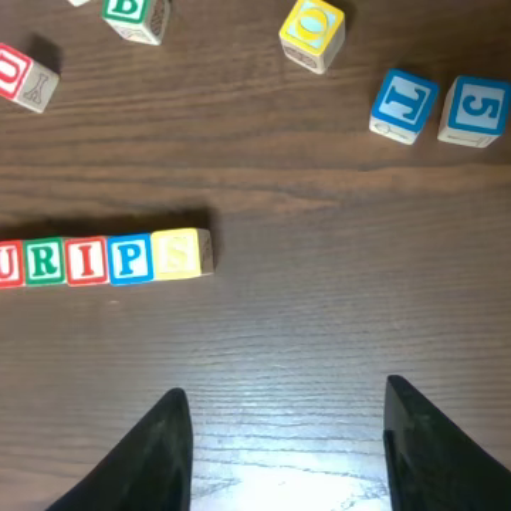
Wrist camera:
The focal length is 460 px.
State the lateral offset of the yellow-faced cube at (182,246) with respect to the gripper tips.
5.7 cm to the left
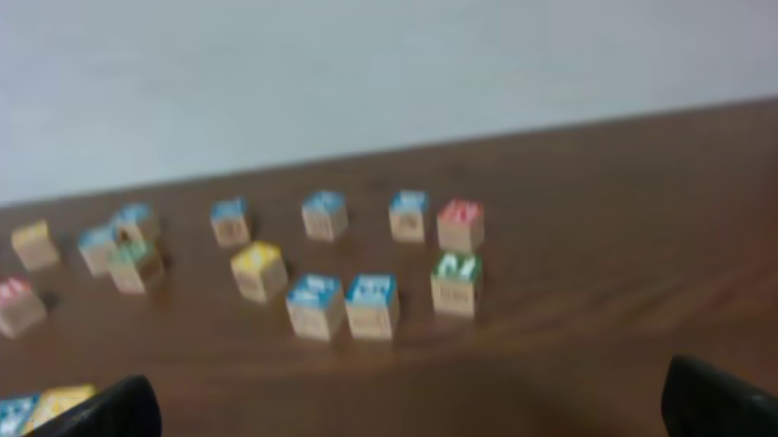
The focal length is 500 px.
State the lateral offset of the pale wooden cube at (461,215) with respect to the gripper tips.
5.0 cm to the right
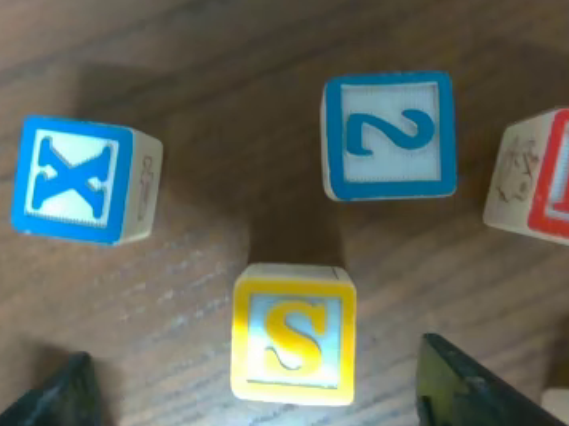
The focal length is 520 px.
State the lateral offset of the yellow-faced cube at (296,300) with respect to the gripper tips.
1.3 cm to the right
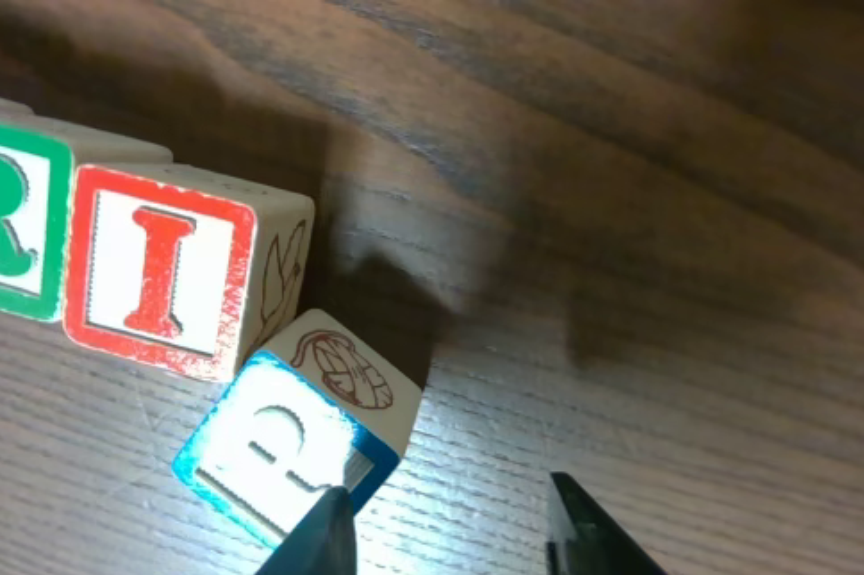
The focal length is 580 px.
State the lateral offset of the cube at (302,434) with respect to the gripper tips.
2.1 cm to the left
